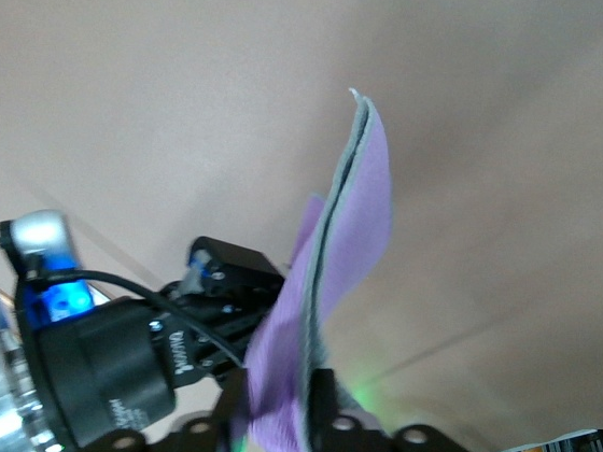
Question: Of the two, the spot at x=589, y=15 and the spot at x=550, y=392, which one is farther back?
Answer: the spot at x=550, y=392

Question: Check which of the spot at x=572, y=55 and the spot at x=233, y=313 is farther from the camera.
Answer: the spot at x=572, y=55

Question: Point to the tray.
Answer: not visible

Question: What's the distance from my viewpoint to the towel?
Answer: 16.7 centimeters

